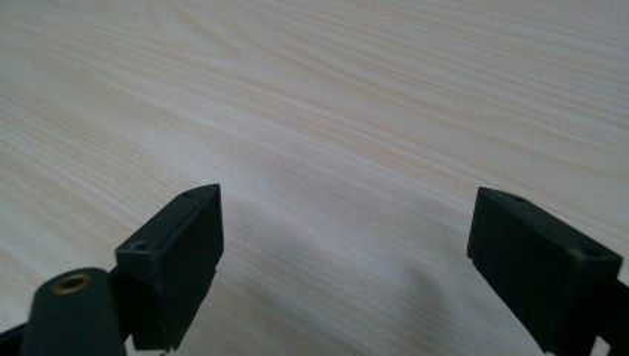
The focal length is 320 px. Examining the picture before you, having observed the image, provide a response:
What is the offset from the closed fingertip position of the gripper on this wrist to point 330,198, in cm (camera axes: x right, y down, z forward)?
(-0.2, 0.0, 1.8)

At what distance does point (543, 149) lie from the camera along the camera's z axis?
0.147m

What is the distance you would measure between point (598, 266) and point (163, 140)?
149 millimetres

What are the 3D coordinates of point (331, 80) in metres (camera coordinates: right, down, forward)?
(0.010, -0.051, 0.167)

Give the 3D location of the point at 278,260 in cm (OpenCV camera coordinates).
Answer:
(-1.3, 2.9, 11.7)

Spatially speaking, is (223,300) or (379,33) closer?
(223,300)

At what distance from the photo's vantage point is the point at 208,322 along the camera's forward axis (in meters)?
0.104

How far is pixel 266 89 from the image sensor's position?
0.162 metres

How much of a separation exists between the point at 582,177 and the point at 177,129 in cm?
18.0

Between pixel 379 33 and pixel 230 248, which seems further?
pixel 379 33

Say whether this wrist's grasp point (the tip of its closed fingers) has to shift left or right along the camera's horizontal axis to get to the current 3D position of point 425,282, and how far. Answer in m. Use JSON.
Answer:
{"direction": "right", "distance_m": 0.031}

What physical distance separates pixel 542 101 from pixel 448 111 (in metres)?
0.052

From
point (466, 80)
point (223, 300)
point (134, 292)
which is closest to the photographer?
point (134, 292)

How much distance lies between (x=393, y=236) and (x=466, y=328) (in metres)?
0.038

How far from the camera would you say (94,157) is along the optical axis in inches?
5.36

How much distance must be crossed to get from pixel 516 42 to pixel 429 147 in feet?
0.350

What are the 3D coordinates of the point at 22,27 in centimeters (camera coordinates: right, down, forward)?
(-16.4, -8.5, 18.1)

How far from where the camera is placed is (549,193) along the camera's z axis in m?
0.134

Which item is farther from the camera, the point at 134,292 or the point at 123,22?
the point at 123,22

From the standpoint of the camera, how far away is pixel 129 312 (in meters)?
0.062

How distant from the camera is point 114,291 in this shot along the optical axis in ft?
0.200

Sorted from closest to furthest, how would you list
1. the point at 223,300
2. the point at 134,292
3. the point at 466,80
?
the point at 134,292
the point at 223,300
the point at 466,80

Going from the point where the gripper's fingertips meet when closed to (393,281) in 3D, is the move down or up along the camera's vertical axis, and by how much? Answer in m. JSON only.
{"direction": "down", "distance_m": 0.028}

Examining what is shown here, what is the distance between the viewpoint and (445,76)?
170 millimetres

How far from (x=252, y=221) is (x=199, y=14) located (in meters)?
0.143

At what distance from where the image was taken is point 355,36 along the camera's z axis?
0.611 feet

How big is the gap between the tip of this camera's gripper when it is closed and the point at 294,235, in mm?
23
